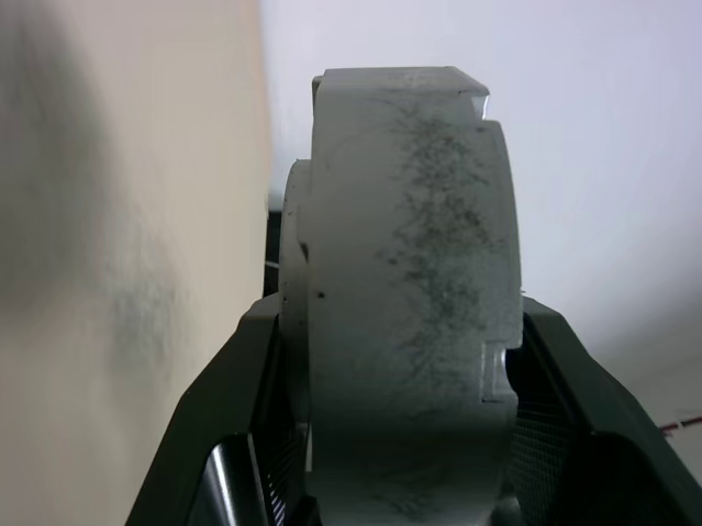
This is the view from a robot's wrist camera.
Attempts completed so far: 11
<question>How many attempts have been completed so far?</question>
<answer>11 attempts</answer>
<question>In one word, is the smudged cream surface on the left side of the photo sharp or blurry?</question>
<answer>Blurry</answer>
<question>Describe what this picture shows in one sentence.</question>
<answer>A scuffed pale grey object with notched edges fills the middle of the view between two dark gripper parts, with a blurry cream surface on the left and a plain whitish one on the right.</answer>
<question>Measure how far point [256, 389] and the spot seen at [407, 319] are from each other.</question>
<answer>0.9 inches.</answer>
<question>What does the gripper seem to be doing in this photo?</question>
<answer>Gripping or holding something</answer>
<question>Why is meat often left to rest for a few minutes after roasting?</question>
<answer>Resting helps the meat keep its juices when it is cut.</answer>
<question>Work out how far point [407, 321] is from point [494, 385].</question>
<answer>0.6 inches.</answer>
